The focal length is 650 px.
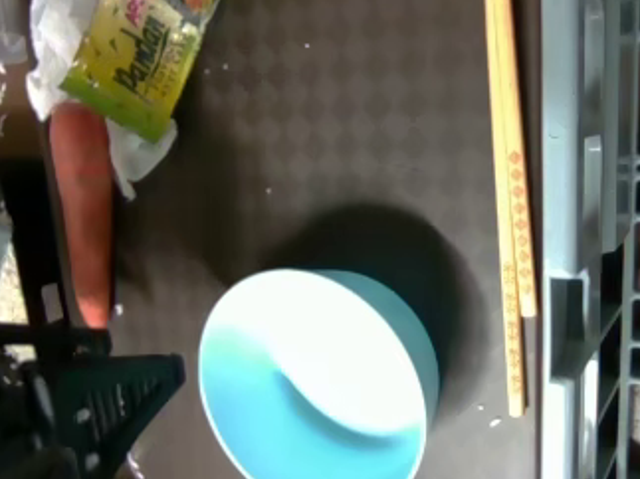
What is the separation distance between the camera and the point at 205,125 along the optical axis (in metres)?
0.350

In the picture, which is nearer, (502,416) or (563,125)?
(563,125)

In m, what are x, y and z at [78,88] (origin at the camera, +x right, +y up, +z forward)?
(-0.122, 0.077, 0.354)

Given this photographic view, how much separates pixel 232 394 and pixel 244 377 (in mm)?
10

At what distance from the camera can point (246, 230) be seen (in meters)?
0.349

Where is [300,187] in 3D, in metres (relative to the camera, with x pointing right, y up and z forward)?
(-0.008, 0.026, 0.325)

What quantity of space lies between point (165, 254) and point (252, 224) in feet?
0.217

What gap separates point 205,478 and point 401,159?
0.239 metres

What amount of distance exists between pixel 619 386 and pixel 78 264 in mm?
301

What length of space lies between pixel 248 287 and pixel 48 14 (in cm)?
18.4

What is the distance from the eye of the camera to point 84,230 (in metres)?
0.384

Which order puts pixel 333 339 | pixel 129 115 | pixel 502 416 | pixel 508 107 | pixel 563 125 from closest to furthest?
1. pixel 563 125
2. pixel 508 107
3. pixel 502 416
4. pixel 333 339
5. pixel 129 115

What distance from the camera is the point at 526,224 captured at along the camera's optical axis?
26.1cm

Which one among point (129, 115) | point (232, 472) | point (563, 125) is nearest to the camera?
point (563, 125)

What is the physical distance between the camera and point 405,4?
0.279m

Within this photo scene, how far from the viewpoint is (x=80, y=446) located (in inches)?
10.80

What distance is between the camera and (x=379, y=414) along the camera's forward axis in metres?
0.316

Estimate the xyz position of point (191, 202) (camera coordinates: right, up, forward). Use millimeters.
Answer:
(-68, 20, 366)

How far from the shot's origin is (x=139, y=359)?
304 mm

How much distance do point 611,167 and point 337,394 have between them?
188 millimetres

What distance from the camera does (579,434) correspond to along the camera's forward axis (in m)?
0.183

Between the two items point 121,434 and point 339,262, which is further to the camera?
point 339,262

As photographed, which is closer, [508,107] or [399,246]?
[508,107]
